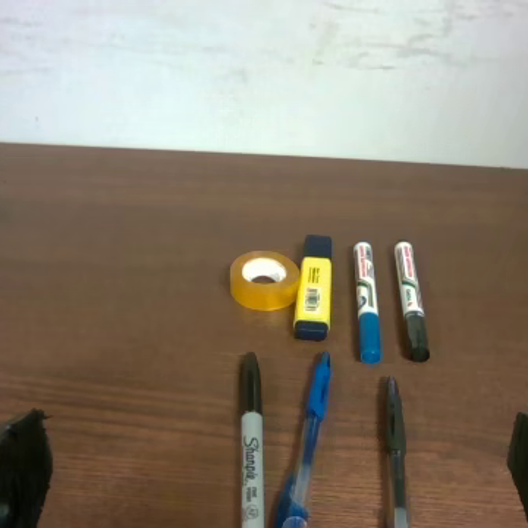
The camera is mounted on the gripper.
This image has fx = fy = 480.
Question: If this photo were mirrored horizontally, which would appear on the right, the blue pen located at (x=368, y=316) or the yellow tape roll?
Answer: the yellow tape roll

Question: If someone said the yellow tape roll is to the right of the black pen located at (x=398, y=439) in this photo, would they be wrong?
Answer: yes

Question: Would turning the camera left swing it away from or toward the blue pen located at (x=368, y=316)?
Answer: away from

